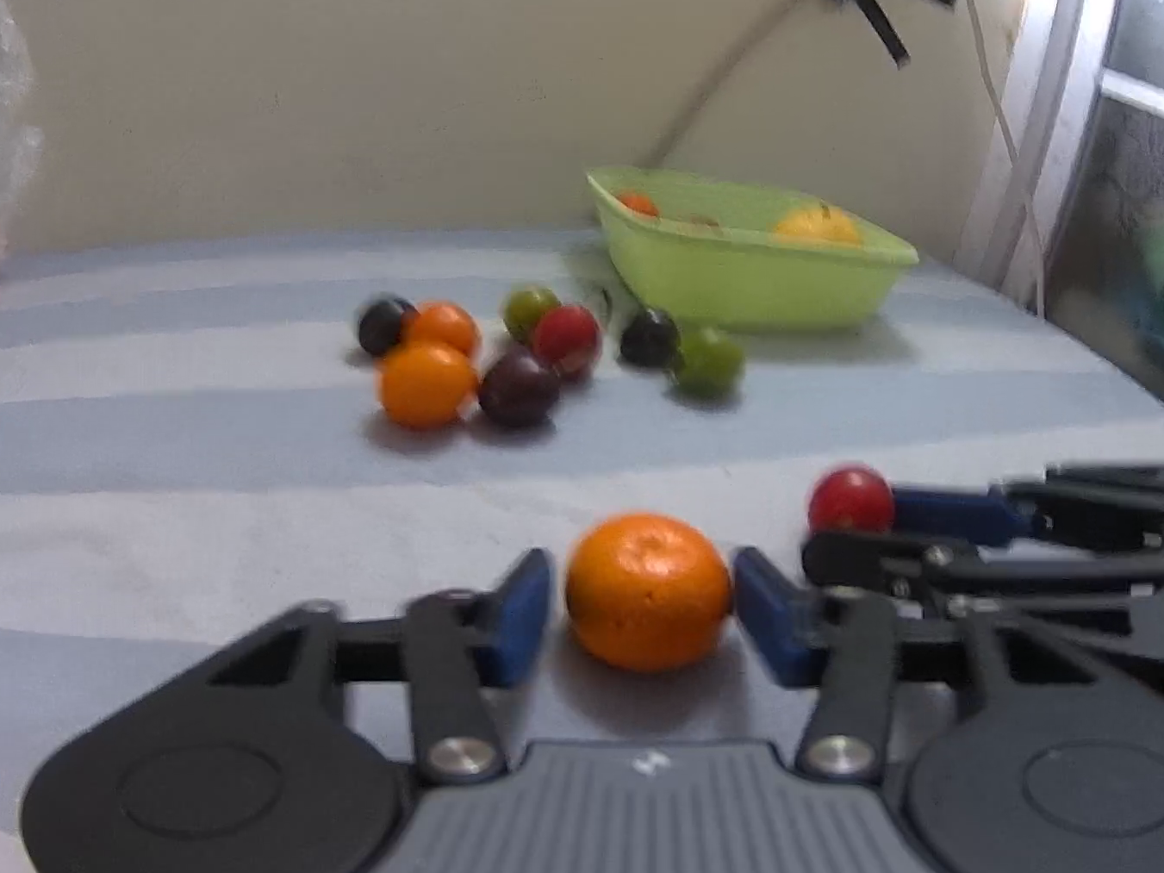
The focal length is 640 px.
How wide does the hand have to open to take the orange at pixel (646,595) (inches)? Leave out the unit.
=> 1.4
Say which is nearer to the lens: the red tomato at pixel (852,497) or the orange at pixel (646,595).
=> orange
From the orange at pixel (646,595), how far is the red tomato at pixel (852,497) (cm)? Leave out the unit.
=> 8.0
